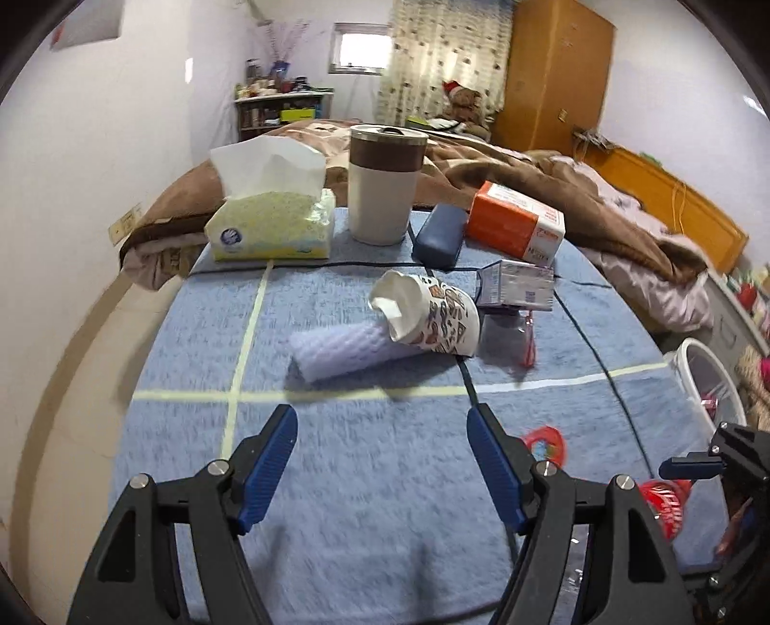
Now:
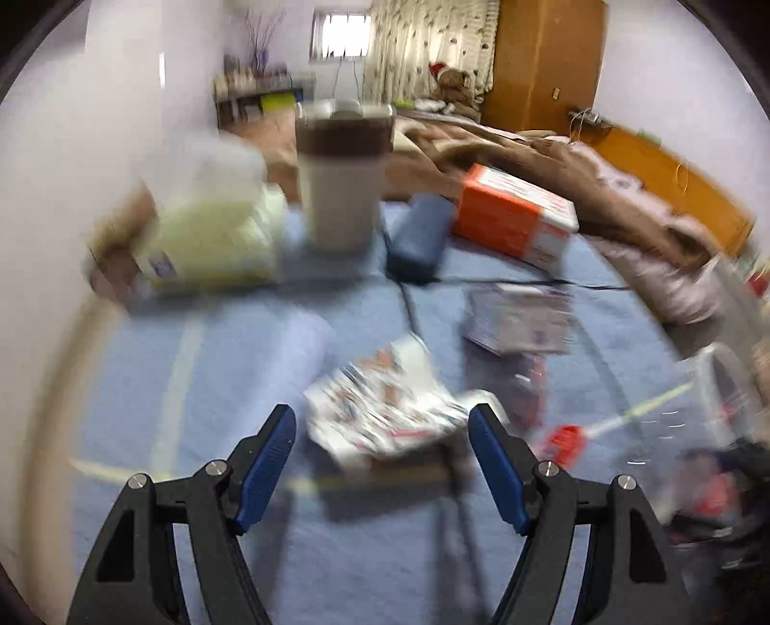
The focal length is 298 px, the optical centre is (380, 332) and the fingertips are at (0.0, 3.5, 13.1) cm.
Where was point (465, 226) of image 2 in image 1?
[476, 230]
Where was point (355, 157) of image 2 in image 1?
[397, 167]
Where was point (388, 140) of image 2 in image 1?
[421, 155]
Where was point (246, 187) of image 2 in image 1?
[307, 182]
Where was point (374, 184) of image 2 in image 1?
[410, 189]
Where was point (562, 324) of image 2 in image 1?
[547, 289]
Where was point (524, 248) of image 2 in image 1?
[524, 249]
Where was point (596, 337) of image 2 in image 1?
[580, 316]
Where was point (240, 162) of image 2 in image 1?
[305, 162]
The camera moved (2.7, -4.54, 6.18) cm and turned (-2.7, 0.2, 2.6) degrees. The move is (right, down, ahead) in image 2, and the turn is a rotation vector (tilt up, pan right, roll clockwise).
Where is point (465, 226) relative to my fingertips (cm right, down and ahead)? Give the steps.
In image 1: (476, 230)
Lens distortion: too large to triangulate
Depth: about 29.8 cm
Right of the camera: about 9.2 cm
Down from the camera: about -11.4 cm
From the fingertips = (right, down, depth) - fingertips = (9.2, -11.4, 29.8) - (0.0, 3.5, 13.1) = (9.2, -14.9, 16.7) cm
Would the fingertips close on that exact spot? no
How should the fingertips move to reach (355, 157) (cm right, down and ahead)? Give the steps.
In image 1: (397, 167)
Lens distortion: too large to triangulate
Depth: about 19.9 cm
Right of the camera: about -1.9 cm
Down from the camera: about -13.4 cm
From the fingertips = (right, down, depth) - fingertips = (-1.9, -13.4, 19.9) - (0.0, 3.5, 13.1) = (-1.9, -16.9, 6.8) cm
Would the fingertips close on that exact spot? no
